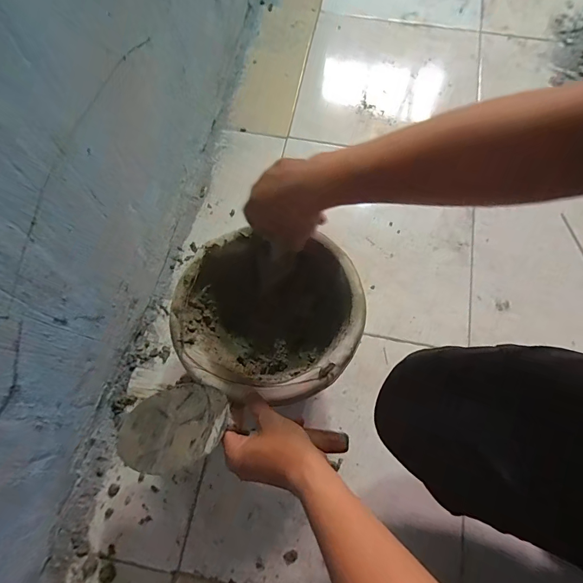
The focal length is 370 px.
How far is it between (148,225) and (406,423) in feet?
1.620

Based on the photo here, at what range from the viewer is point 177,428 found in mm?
443

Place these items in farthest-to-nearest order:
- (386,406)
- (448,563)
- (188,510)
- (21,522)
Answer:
(188,510)
(448,563)
(21,522)
(386,406)

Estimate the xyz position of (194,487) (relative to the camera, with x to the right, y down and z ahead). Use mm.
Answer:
(-151, 304, 577)

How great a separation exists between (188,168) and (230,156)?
0.363 ft

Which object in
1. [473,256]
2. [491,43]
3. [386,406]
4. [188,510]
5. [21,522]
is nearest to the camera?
[386,406]

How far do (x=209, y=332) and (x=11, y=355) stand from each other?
0.807 feet

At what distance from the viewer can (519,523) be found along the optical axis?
344 mm

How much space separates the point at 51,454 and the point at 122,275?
0.258 meters

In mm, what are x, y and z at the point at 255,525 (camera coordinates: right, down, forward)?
(-54, 352, 559)

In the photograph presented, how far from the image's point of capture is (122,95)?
1.616ft

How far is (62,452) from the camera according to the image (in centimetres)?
51.0

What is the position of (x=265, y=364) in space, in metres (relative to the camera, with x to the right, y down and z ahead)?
(-0.044, 0.123, 0.622)

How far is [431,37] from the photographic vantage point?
92.2 centimetres

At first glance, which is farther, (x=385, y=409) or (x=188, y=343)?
(x=188, y=343)

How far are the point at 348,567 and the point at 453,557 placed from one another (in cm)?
35.3

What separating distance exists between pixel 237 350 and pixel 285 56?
726 mm

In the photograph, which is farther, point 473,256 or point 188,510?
point 473,256

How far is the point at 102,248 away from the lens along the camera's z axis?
507 millimetres

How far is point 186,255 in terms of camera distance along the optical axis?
0.714 m

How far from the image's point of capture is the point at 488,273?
0.705 meters

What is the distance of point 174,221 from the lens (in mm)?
704

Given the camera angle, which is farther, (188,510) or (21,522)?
(188,510)
